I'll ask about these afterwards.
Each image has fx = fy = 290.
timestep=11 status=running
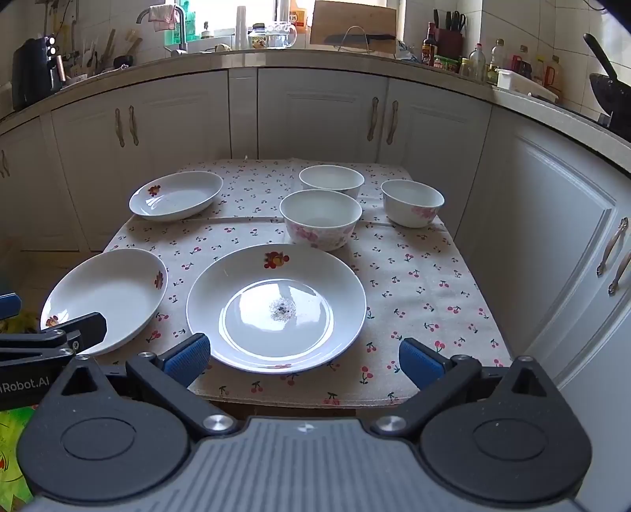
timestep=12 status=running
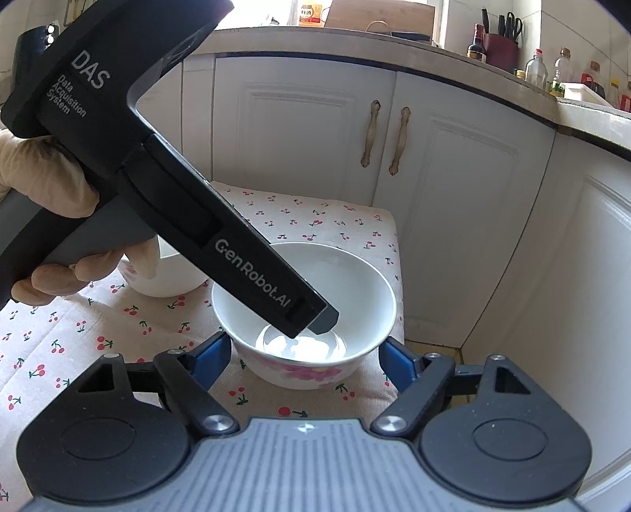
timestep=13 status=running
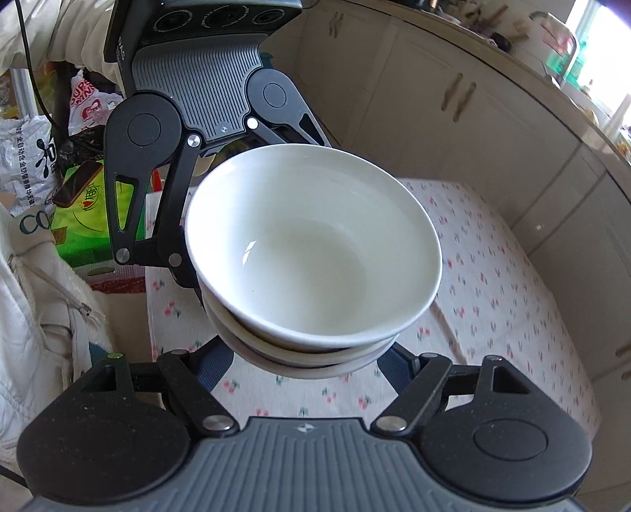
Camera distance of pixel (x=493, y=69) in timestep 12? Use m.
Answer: Approx. 0.359 metres.
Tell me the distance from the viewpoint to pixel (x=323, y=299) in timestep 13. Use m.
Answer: Approx. 0.138 metres.
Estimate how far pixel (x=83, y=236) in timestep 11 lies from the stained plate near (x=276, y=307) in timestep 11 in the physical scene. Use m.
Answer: Approx. 1.250 metres.
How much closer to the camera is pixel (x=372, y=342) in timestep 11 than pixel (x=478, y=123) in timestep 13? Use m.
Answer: 0.351 metres.
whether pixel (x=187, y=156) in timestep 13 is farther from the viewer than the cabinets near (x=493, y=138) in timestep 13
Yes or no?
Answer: No.
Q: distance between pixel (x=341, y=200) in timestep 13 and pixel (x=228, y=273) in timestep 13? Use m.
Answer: Approx. 0.068 metres.
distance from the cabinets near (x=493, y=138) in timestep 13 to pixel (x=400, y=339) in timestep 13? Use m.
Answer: Approx. 0.678 metres.
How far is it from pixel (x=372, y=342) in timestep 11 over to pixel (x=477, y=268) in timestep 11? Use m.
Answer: Approx. 0.844 metres.
